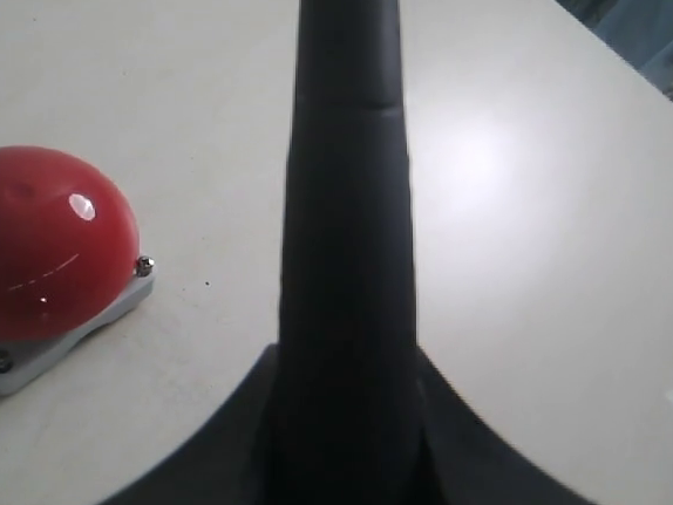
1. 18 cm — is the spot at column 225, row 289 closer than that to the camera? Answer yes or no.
No
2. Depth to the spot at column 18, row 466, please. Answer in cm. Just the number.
25.1
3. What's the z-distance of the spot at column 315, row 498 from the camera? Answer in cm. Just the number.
6.8
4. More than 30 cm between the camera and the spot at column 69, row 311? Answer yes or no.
No
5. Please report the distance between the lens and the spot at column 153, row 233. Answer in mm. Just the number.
328
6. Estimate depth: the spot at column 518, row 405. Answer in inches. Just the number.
14.7
